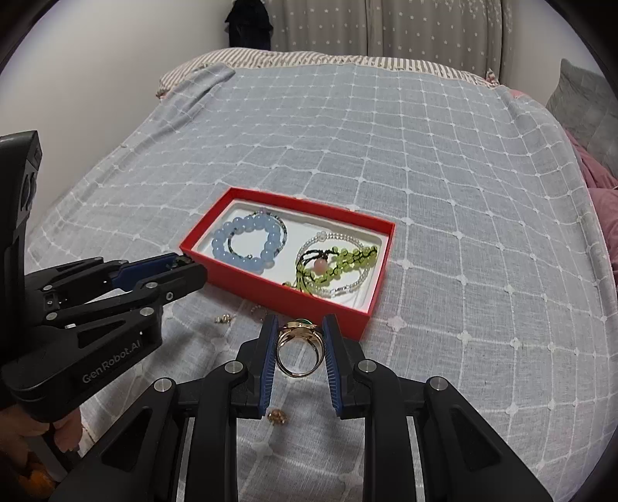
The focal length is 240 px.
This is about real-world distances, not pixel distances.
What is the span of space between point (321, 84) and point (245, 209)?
2.162 feet

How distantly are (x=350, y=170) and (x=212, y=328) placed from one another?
0.303 meters

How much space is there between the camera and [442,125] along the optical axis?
454 mm

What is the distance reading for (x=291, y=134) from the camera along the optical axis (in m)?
0.467

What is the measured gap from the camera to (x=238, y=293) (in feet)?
0.734

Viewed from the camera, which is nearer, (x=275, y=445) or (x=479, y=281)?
(x=275, y=445)

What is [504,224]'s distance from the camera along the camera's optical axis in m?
0.258

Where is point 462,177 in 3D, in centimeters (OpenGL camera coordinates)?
(29.2, 15.2, -34.1)

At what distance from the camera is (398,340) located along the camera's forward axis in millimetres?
187

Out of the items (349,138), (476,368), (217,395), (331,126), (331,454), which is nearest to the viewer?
(217,395)

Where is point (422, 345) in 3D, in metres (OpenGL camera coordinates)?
(0.106, -0.075, -0.179)

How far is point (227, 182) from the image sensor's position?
1.178 feet

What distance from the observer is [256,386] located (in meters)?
0.069

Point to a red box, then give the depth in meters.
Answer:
(216, 276), 0.214 meters

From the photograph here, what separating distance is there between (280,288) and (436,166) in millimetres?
387

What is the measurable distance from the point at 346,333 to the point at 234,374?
134 mm

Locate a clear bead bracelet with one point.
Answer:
(350, 288)

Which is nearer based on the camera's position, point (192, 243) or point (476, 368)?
point (476, 368)

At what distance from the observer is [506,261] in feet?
0.719

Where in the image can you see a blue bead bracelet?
(247, 241)

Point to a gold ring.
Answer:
(299,350)
